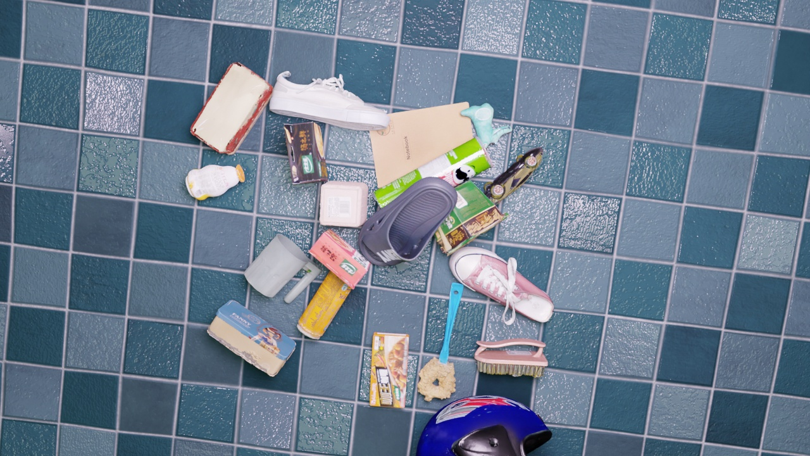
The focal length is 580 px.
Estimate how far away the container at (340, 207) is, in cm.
114.4
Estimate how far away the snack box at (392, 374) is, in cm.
121.8
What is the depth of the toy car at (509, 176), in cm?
115.8
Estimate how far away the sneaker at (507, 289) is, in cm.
117.0
